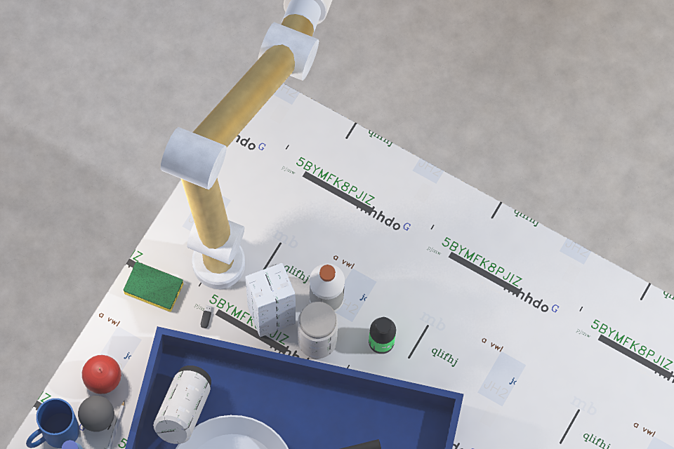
Input: Estimate depth: the jar at <182, 405>.
Output: I'd estimate 4.06 metres.
Input: Give the depth of pixel <356, 363> relative to the camera.
Output: Its depth is about 4.21 metres.
Input: Give the depth of the ball at <95, 413> relative to the camera.
Output: I'd estimate 4.10 metres.
Input: i need the depth for the bottle at <327, 285>
Output: Depth: 4.12 metres.
Input: Less than 2 metres between the lens and pixel <363, 395>? Reply YES or NO.
Output: NO.
Input: Camera-to-plug at <206, 316> range?
Output: Close to 4.23 metres.
